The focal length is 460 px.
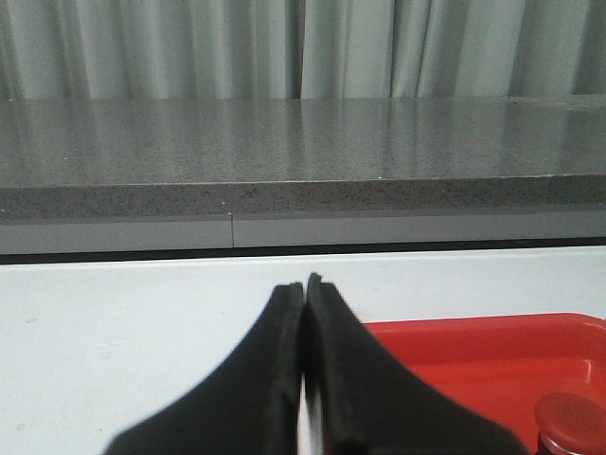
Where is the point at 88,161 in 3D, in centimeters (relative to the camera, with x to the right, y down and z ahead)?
(-28.5, -5.9, 61.8)

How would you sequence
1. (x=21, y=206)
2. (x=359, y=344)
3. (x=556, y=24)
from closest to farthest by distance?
1. (x=359, y=344)
2. (x=21, y=206)
3. (x=556, y=24)

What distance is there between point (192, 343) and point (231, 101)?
0.76 m

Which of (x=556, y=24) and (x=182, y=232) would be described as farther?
(x=556, y=24)

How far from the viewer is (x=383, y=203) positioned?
0.55 m

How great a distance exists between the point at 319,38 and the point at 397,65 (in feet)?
0.64

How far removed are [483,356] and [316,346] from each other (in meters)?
0.34

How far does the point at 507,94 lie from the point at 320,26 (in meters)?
0.48

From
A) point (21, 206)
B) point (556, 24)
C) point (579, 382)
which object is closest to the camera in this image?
point (579, 382)

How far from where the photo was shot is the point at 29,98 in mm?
1086

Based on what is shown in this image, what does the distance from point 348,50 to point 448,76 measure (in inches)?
10.28

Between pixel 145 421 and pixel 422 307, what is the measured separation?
0.43m

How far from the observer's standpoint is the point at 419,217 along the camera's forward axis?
568mm

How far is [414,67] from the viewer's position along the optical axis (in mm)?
1091

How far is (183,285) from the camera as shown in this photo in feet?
1.67

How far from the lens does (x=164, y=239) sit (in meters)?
0.56

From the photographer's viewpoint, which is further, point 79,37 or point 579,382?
point 79,37

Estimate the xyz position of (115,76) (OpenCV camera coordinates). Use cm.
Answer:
(-43.7, -30.3, 108.9)

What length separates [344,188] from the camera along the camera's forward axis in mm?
539

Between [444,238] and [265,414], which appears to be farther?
[444,238]

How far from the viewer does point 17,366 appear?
0.39m

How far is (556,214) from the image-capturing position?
1.887ft

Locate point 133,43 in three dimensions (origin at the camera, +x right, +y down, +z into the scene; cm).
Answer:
(-38.7, -37.2, 106.7)
